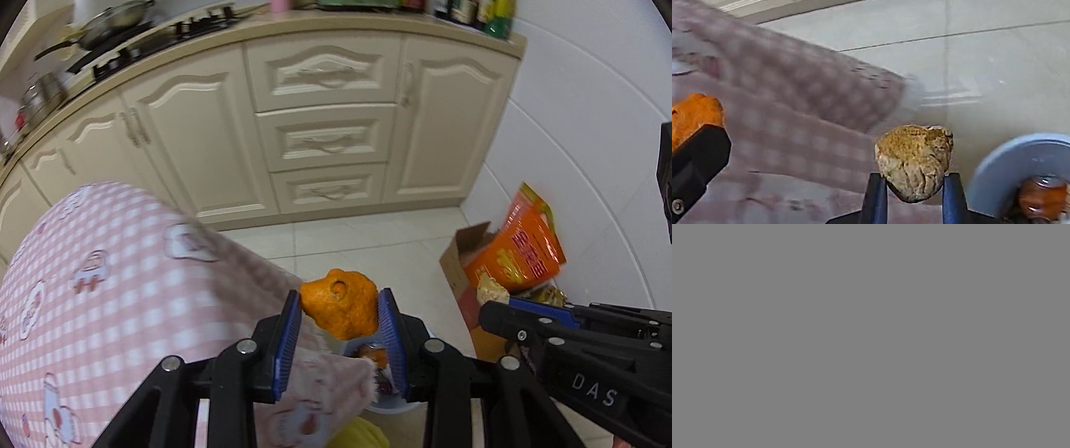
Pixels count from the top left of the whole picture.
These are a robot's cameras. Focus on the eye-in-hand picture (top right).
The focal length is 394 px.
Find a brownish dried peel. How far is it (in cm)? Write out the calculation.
Position in the image: (914, 170)
Edges: (914, 124), (914, 203)
Size in the image = 203 − 124 = 79 px
Physical size ≈ 2.6 cm
Depth = focal length × physical size ÷ size in the image = 394 × 2.6 ÷ 79 = 13.0 cm
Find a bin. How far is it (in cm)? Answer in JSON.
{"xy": [1046, 205], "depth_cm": 68.9}
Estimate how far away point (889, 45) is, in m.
1.058
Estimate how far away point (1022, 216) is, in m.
0.708
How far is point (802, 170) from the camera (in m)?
0.306
